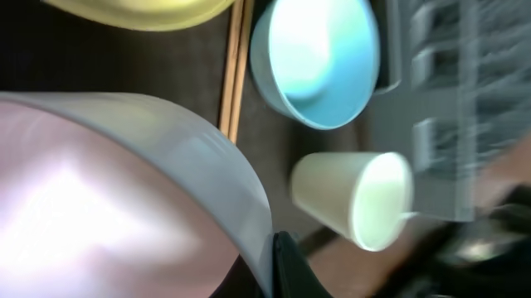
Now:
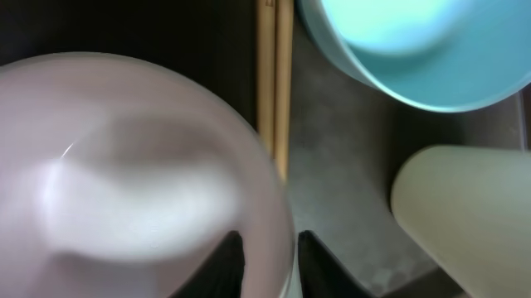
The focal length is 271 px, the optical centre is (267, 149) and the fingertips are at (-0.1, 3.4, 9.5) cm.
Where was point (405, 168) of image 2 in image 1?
[298, 164]
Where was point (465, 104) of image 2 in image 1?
[334, 124]
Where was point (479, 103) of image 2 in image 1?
[340, 123]
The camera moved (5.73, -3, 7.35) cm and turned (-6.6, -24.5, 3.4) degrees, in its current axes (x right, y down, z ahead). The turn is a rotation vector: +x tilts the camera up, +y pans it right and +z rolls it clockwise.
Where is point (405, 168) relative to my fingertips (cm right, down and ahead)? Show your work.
In image 1: (298, 164)
Lens distortion: small
With the camera's turn undone = (298, 164) rotated by (6.6, 24.5, -3.4) degrees = (430, 126)
Parallax in y = 126 - 168 = -42 px
Pixels from centre = 126 - 149 = -23 px
Depth = (focal length * move down - pixels from centre * move ahead) / parallax = (271 * (-3) - (-23) * 7.35) / (-42) = (-813 - (-169.05)) / (-42) = -643.95 / (-42) = 15.3 cm
Right of the camera = (x - centre x) * depth / focal length = (405 - 267) * 15.3 / 271 = 7.8 cm
Down from the camera = (y - centre y) * depth / focal length = (168 - 149) * 15.3 / 271 = 1.1 cm
From the fingertips = (right, down, depth) - fingertips = (7.8, 1.1, 15.3) - (-0.1, 3.4, 9.5) = (7.9, -2.3, 5.8) cm
Between the fingers? no
